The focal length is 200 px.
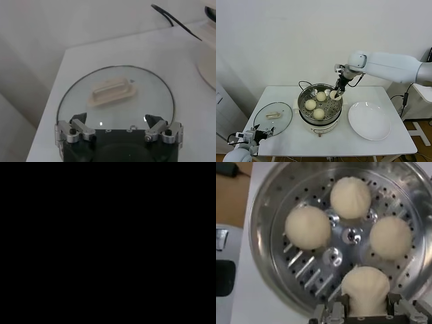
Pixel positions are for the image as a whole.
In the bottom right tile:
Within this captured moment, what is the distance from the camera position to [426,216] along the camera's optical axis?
322 millimetres

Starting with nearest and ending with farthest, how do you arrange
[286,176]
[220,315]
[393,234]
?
[393,234], [286,176], [220,315]

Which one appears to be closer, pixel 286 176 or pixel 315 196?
pixel 286 176

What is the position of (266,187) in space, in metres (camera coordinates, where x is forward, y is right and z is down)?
(0.321, -0.086, -0.083)

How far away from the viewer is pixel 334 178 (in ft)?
1.29

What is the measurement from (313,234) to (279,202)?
9.7cm

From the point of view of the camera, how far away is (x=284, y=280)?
1.106 feet

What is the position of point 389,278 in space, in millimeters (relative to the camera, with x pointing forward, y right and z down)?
(337, 118, 63)

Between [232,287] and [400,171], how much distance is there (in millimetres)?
923

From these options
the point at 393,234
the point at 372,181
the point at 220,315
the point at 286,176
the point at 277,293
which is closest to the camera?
the point at 277,293

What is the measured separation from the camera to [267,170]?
0.59 m

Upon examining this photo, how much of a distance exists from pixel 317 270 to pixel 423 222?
0.21m

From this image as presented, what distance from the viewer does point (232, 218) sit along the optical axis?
1.36 metres

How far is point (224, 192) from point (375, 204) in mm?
1306

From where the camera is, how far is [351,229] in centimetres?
36.3

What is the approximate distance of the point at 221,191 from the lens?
1422 millimetres

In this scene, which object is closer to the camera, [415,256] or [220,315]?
[415,256]

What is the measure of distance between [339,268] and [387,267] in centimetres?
8.7

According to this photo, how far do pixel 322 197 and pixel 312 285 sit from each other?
0.545ft

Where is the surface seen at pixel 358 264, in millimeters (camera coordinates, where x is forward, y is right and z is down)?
(342, 61, 39)

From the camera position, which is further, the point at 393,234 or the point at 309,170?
the point at 309,170

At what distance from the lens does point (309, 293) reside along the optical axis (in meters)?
0.34

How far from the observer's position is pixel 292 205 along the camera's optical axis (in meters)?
0.38
